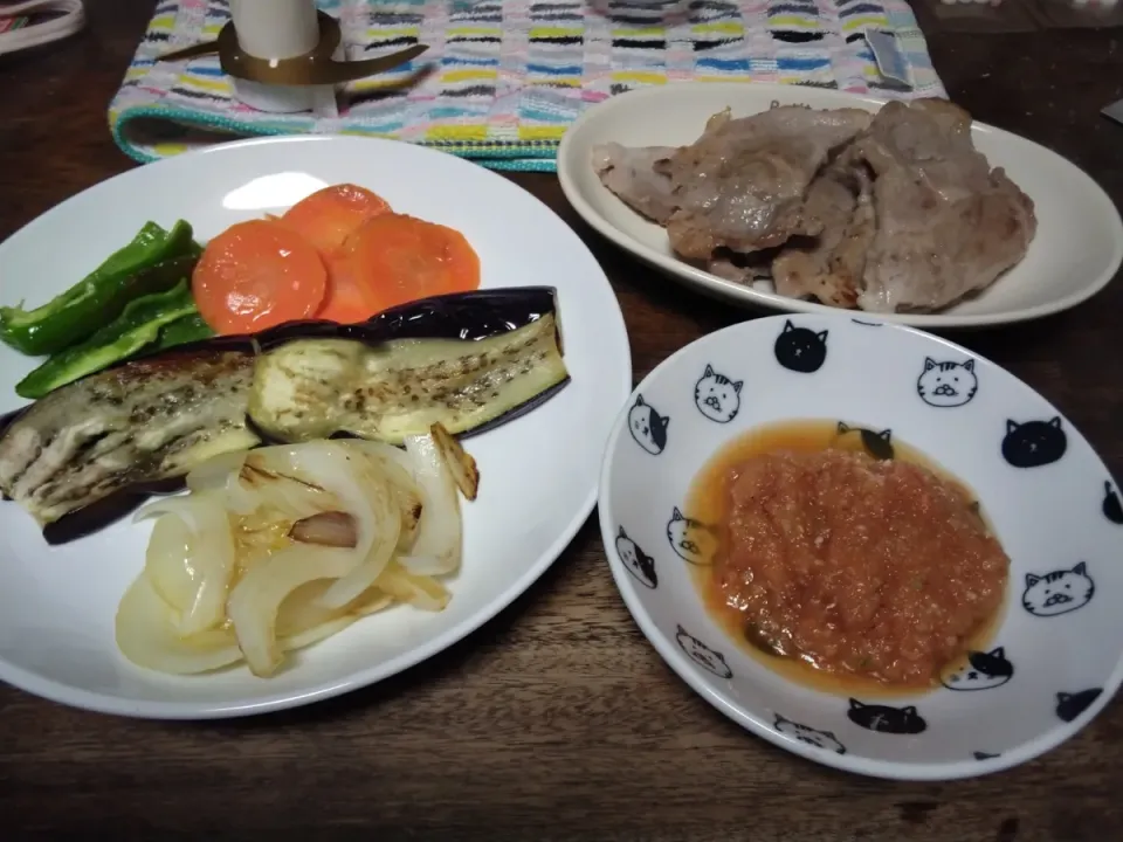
1. The grilled eggplant slice at <401, 384> — how long is it?
4 inches
2. Tell me the actual length of the cooked meat at <835, 205>.
7 inches
3. Work out how far the orange dipping sauce at <847, 557> is from the camera's viewpoint.
14 inches
4. How far away does the cooked meat at <835, 205> sit from the point where this was shot?
17 inches
5. The orange dipping sauce at <847, 557> — how wide is it in reality?
4 inches
